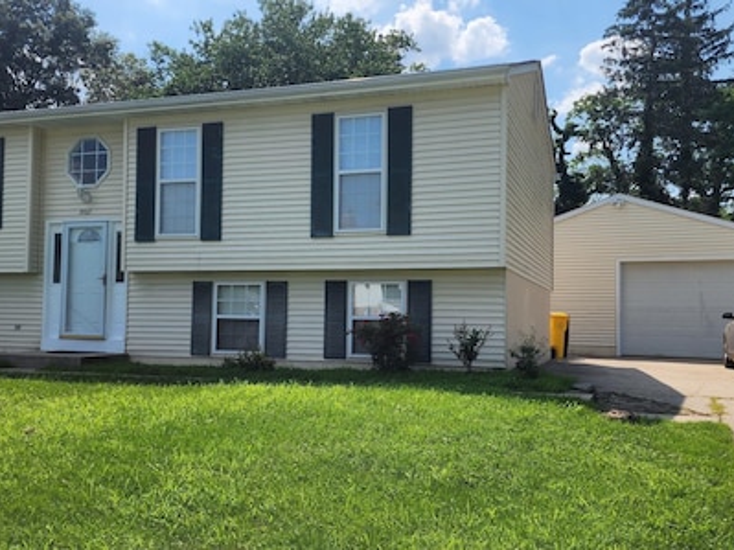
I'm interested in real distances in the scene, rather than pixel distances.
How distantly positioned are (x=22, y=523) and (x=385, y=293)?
7.80 metres

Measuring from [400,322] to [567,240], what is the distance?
31.4 feet

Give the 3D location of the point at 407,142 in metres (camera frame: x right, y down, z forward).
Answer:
(0.59, -1.95, 10.76)

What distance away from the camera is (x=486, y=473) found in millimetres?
4522

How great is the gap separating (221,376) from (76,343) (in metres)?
4.20

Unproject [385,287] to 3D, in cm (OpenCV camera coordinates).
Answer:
(28, 20, 1114)

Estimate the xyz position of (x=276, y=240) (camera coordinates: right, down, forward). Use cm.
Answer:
(-140, -54, 1126)

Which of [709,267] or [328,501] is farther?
[709,267]

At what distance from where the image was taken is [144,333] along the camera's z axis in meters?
12.1

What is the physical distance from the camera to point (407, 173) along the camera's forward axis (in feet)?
35.2

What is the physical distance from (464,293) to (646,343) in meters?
8.76

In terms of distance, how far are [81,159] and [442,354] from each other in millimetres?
7234

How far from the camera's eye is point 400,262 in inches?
419

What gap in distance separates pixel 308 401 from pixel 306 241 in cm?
467

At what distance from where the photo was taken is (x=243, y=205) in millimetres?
11494

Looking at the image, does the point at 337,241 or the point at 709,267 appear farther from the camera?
the point at 709,267

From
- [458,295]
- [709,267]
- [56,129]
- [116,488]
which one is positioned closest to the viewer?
[116,488]

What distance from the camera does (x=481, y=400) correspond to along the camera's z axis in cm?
732

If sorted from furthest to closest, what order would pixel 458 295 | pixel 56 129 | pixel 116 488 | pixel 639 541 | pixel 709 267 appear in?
1. pixel 709 267
2. pixel 56 129
3. pixel 458 295
4. pixel 116 488
5. pixel 639 541

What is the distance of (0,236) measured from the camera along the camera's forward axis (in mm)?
12621

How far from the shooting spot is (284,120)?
1141cm

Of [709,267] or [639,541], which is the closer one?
[639,541]

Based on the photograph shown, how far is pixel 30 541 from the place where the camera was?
344cm
